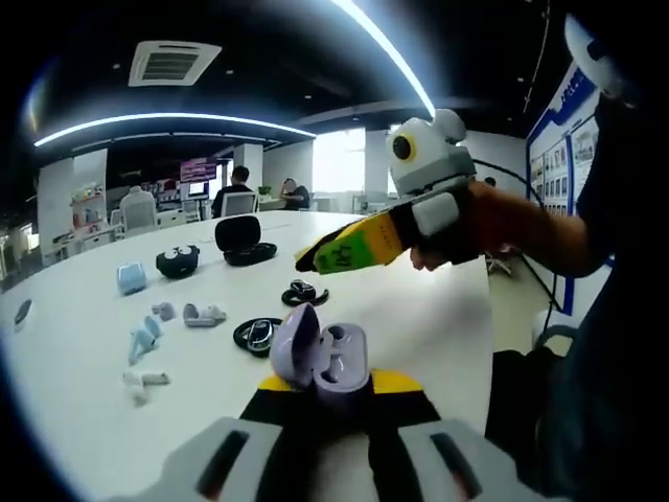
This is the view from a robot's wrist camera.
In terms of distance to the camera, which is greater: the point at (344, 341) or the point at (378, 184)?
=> The point at (378, 184)
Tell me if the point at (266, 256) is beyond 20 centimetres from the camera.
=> Yes
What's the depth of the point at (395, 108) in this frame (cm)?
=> 334 centimetres
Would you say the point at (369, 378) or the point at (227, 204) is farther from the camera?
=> The point at (227, 204)
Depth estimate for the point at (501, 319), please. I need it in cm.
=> 134 centimetres
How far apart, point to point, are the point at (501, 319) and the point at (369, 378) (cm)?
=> 180 centimetres
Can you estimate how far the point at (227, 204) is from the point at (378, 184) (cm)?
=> 350 centimetres
